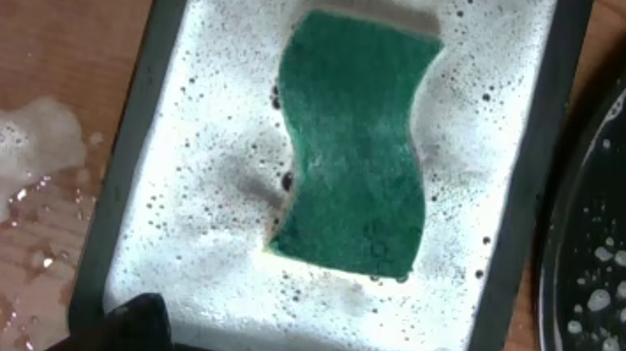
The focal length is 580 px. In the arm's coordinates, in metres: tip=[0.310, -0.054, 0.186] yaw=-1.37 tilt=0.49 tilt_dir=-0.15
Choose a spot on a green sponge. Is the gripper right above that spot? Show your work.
Green sponge: pixel (351, 141)
Going straight down, the gripper lands at: (330, 201)
Offset right in the image: about 0.010 m
Offset up in the image: about 0.027 m
Image right, in the arm's axes = (cos(yaw), sin(yaw)) = (cos(-1.37), sin(-1.37)) = (0.199, -0.980)
Image up, in the arm's axes = (-sin(yaw), cos(yaw)) = (0.980, 0.199)
Move = offset right * image right + offset up * image up = 0.010 * (0.199, -0.980) + 0.027 * (0.980, 0.199) = (0.028, -0.004) m
Target = tip + move = (0.310, -0.054) + (0.028, -0.004) = (0.338, -0.058) m
Distance to move = sqrt(0.028^2 + (-0.004)^2) = 0.028 m
Lined up (within 0.02 m)? 0.028 >= 0.02, so no
